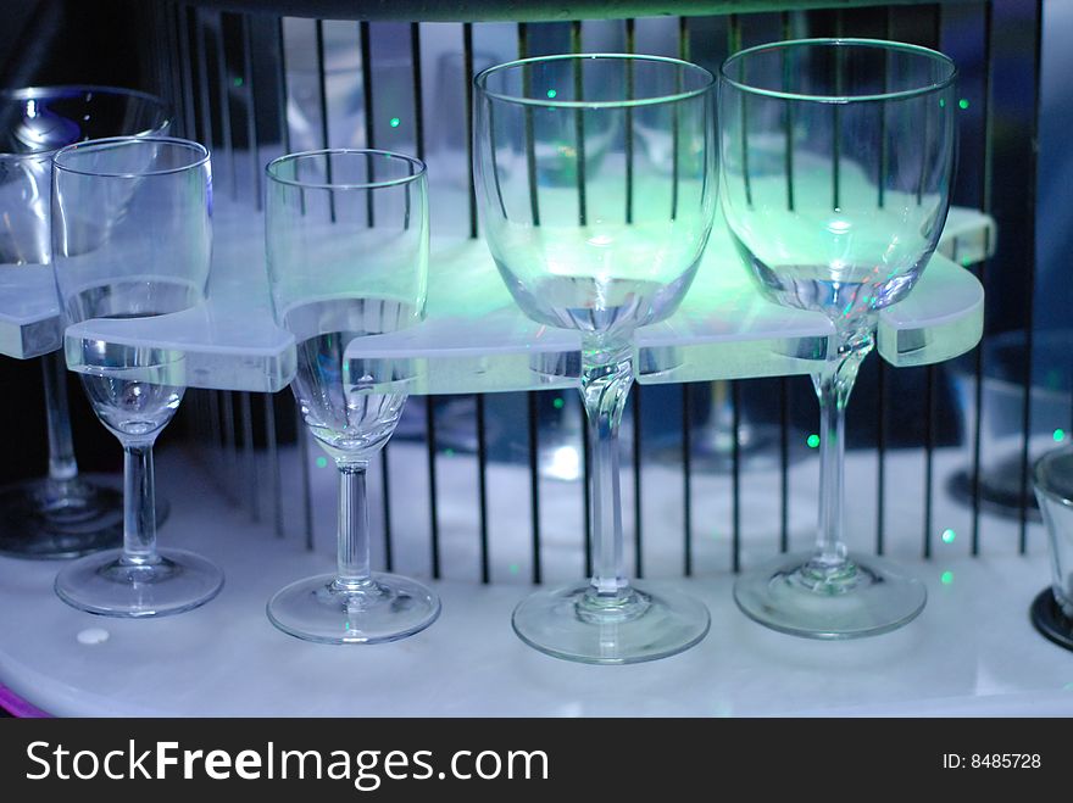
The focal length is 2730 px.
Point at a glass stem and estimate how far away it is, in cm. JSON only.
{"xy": [604, 451], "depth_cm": 93.2}
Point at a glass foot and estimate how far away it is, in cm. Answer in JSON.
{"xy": [611, 623], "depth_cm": 95.7}
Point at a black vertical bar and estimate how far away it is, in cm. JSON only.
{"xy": [688, 388], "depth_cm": 101.6}
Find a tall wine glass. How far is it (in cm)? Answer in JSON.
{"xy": [601, 279], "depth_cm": 86.3}
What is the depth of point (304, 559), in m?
1.038
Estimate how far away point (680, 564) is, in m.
1.035
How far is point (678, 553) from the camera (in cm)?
104.3
